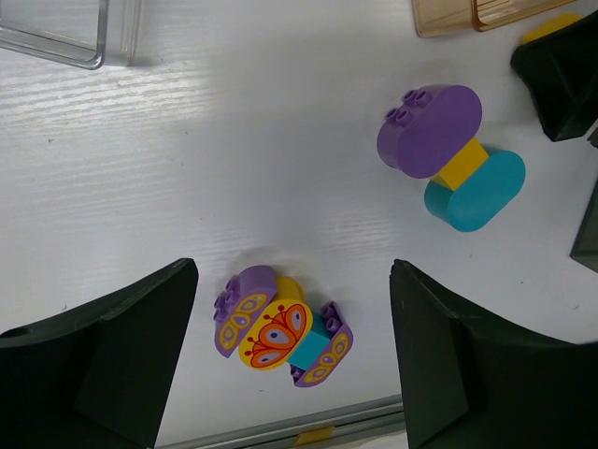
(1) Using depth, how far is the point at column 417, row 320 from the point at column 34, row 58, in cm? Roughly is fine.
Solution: 24 centimeters or so.
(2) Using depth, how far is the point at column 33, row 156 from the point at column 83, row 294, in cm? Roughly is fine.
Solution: 10 centimeters or so.
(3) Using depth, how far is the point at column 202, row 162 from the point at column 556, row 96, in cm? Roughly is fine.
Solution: 21 centimeters or so.
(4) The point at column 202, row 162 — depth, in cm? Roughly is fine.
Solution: Depth: 24 centimeters.
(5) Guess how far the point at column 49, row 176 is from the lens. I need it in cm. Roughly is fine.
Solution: About 22 centimeters from the camera.
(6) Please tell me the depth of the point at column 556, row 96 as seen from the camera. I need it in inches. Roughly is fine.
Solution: About 8 inches.
